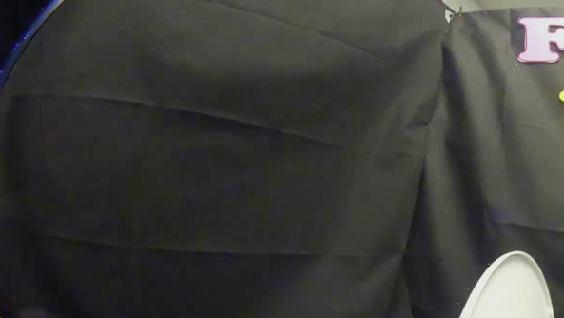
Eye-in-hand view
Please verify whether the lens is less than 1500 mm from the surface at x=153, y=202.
Yes.
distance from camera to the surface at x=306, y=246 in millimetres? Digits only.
850
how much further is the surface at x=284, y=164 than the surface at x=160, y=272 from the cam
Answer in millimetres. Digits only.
159
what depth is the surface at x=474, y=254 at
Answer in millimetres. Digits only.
820
